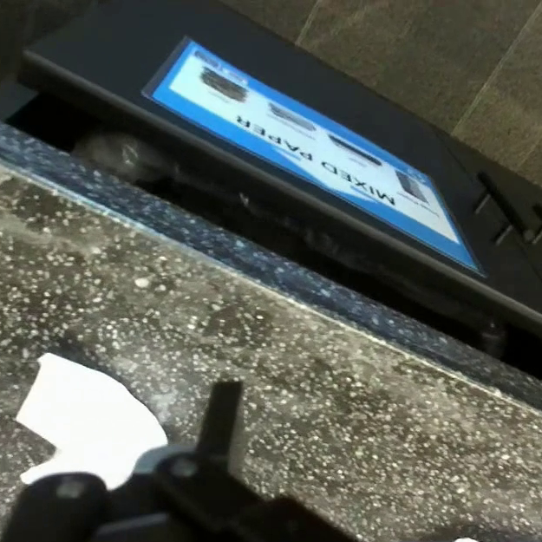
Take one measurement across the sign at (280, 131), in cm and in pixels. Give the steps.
Actual span ≈ 27.8 cm
Opposite edges: (169, 69), (456, 230)
Span in the image = √((456 - 169)² + (230 - 69)²) = 329 px
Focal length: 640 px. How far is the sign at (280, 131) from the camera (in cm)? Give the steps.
Distance from the camera = focal length · actual span / span in the image = 640 · 27.8 / 329 = 54.1 cm
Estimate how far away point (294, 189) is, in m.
0.440
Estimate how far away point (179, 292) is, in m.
0.276
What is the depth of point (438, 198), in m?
0.623
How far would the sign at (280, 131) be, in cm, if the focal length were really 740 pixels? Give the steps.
Distance from the camera = focal length · actual span / span in the image = 740 · 27.8 / 329 = 62.5 cm
